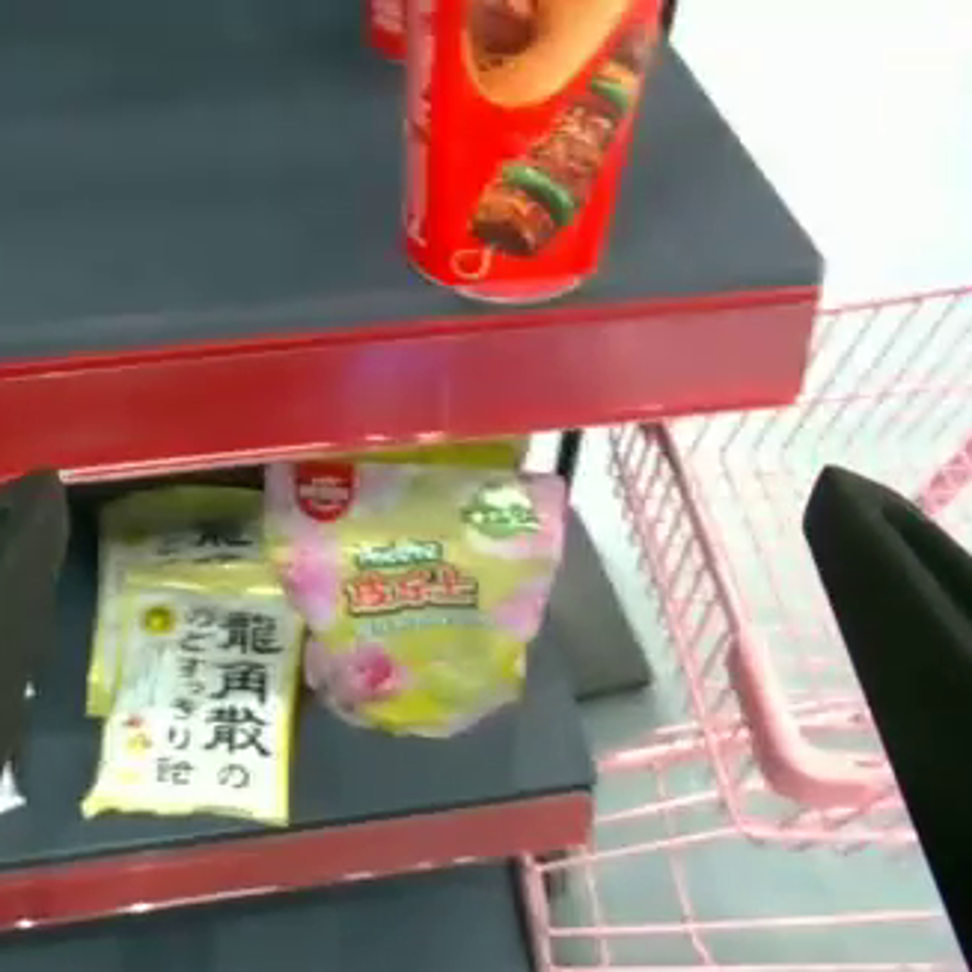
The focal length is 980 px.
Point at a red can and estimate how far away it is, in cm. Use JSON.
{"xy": [527, 69], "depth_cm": 24.1}
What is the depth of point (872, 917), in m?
0.997
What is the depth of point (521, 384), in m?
0.312
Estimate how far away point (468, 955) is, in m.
0.967
